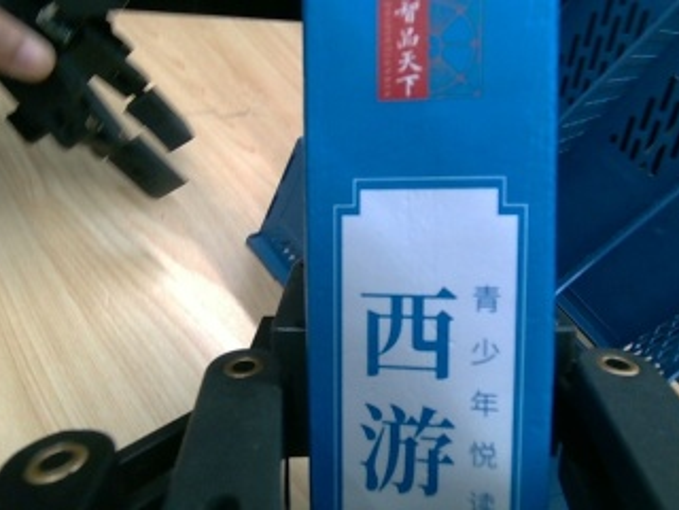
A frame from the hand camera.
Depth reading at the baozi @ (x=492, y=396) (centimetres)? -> Can't see any baozi.
From the camera, how far is the surface at (x=489, y=485) (centimetres)? -> Roughly 6.5cm.
Which has the larger distance to the camera, the blue book @ (x=431, y=213) or the surface at (x=189, y=349)? -> The surface at (x=189, y=349).
